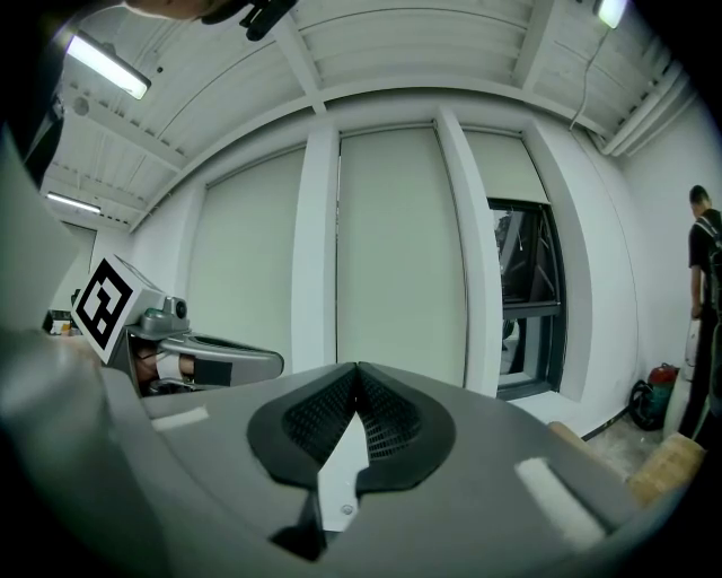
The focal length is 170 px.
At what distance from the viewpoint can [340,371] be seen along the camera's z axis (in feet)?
0.317

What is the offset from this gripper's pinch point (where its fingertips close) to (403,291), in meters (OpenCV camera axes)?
(0.257, -0.005, 0.890)

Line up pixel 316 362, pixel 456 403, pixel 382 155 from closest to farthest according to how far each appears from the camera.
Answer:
pixel 456 403 → pixel 316 362 → pixel 382 155

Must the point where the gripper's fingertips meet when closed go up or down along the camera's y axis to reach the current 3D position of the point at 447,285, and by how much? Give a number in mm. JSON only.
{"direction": "up", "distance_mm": 45}

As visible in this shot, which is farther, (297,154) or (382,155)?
(297,154)

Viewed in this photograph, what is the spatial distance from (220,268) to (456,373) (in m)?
2.075

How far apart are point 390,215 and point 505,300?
1.034 m

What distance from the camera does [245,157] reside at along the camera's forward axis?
132.9cm

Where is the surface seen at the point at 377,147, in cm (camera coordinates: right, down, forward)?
(12.7, -108.8, 114.1)

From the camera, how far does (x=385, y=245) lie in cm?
105.0

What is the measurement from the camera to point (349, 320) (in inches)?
41.43

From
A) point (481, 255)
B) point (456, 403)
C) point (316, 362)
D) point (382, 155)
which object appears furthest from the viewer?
point (382, 155)

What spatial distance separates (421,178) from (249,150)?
1665 millimetres

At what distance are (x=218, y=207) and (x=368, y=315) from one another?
2.001 metres

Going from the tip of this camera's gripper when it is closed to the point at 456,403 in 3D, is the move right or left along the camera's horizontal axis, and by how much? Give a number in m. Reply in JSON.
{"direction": "right", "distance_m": 0.048}

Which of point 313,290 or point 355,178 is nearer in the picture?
point 313,290

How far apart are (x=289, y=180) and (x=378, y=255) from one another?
1049 mm

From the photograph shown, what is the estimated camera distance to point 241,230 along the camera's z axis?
1329 mm

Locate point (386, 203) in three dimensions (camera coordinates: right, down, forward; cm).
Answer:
(16.8, -53.9, 107.8)

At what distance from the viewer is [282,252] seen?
3.920 feet

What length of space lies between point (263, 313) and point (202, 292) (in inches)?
36.70

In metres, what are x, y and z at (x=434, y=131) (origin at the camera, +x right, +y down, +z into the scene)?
(0.605, -1.255, 1.058)

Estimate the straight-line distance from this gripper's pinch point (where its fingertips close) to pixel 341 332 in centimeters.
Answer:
99.0

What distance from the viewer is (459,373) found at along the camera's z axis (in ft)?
2.829

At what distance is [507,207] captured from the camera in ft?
3.245

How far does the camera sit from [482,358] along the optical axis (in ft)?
2.312

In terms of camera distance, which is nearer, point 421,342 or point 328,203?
point 421,342
